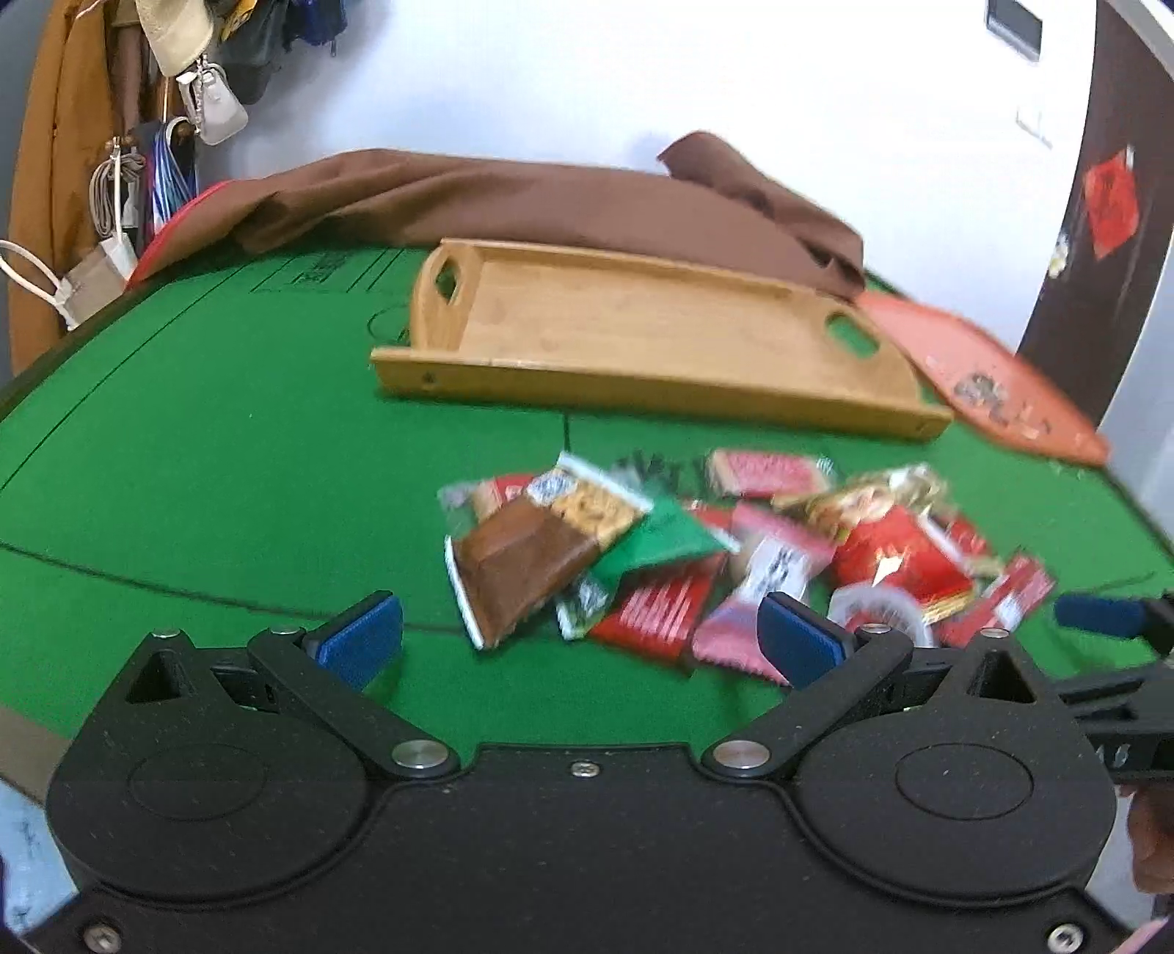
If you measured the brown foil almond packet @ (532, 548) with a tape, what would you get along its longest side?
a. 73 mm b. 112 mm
a
